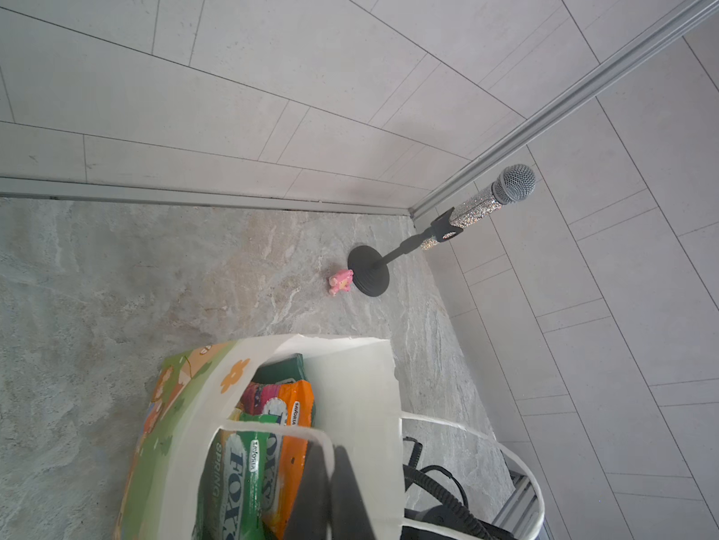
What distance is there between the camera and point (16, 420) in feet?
0.846

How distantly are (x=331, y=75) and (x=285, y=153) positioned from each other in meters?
0.146

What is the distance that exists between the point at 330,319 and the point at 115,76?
443 mm

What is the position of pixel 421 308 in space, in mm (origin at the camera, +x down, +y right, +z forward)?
(95, 152, 787)

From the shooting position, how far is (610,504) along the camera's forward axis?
692mm

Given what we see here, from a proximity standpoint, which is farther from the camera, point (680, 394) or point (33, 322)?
point (680, 394)

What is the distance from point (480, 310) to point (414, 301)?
206mm

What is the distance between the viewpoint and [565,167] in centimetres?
71.8

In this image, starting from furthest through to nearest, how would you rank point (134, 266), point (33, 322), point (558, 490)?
point (558, 490) → point (134, 266) → point (33, 322)

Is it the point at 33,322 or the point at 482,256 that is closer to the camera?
the point at 33,322

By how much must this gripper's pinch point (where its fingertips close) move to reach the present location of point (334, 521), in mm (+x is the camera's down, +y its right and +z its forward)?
(-6, 6, -29)

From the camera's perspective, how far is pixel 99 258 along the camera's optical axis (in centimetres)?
35.9

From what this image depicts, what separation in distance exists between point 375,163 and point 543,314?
0.518 metres

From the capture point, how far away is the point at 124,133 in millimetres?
361

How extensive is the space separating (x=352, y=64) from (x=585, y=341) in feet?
2.324

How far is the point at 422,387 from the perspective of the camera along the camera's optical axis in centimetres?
67.7

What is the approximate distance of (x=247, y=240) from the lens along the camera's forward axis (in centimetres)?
51.9

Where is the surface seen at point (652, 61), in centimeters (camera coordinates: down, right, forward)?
(-34.8, 52.1, 62.9)

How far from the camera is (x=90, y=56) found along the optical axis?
0.914 feet

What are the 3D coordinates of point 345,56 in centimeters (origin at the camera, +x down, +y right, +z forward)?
(-26.0, -2.1, 40.8)

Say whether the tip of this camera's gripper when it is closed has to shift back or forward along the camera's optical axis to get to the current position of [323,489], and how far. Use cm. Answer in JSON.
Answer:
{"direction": "back", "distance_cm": 1.9}

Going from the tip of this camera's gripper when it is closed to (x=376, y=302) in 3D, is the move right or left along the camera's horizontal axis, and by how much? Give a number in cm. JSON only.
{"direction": "right", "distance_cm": 4.4}

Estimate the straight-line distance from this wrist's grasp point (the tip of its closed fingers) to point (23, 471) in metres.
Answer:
0.379

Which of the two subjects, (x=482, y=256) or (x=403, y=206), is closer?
(x=482, y=256)

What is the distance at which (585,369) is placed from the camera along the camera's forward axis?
0.710 meters

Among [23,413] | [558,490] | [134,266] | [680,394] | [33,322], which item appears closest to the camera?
[23,413]

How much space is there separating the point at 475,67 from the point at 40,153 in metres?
0.630
